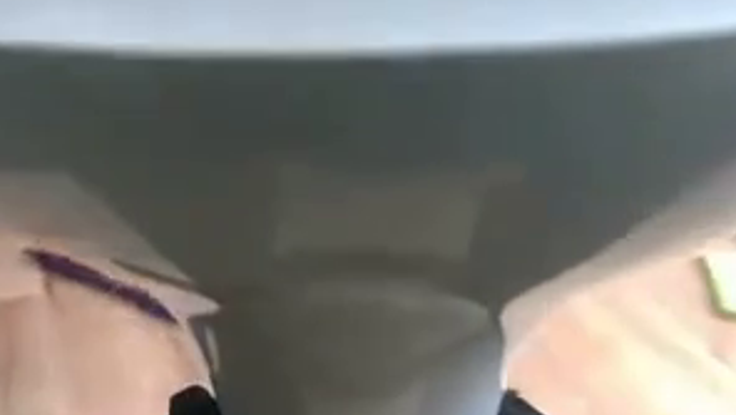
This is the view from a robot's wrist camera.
I need to know which is nearer the camera, the surface at (496, 16) or the surface at (655, 354).
Answer:
The surface at (496, 16).
What is the depth value of the surface at (90, 274) (millimetres)? A rough figure will do.
Answer:
530 mm.
How much farther off is the surface at (687, 301) than the surface at (78, 371) (millimetres)? A rough figure will do.
Answer:
134 mm.
How far away from the viewer does the surface at (458, 18) sit (millimetres)? A rough figure will do.
Answer:
48 mm.
